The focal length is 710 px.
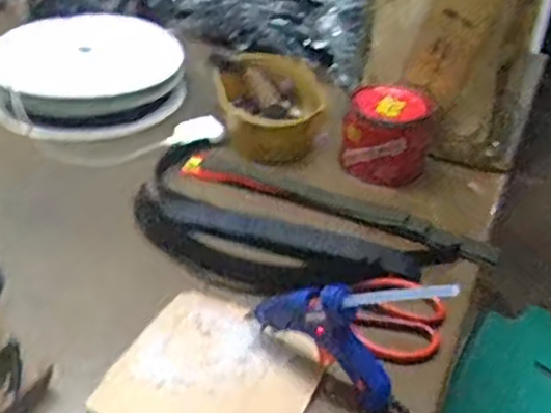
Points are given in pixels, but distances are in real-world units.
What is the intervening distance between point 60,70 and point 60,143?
0.12m

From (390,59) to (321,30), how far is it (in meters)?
0.16

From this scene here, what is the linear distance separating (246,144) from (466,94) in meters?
0.28

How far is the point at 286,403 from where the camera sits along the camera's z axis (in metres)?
0.57

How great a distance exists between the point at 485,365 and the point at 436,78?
0.41 meters

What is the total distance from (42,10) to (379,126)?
58.8cm

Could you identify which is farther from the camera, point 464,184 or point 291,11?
point 291,11

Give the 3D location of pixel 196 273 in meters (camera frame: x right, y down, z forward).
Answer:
(-0.079, 0.067, 0.721)

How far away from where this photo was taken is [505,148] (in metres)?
0.90

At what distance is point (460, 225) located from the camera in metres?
0.92

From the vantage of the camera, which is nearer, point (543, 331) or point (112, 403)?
point (112, 403)

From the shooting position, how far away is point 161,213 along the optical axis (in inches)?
29.53

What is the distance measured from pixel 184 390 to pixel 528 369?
24.49 inches

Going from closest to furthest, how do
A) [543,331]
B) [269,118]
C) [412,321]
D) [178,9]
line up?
1. [412,321]
2. [269,118]
3. [543,331]
4. [178,9]

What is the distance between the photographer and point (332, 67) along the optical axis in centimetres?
107.7

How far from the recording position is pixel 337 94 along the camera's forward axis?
1041mm

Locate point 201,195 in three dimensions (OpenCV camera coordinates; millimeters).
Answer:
(-84, -13, 822)

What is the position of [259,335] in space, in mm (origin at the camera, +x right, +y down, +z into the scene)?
(-13, 113, 627)

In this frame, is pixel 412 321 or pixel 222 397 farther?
pixel 412 321

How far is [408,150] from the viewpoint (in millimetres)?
823

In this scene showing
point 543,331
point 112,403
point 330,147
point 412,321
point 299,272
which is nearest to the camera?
point 112,403

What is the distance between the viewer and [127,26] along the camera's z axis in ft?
3.46

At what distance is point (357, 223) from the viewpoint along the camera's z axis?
793mm
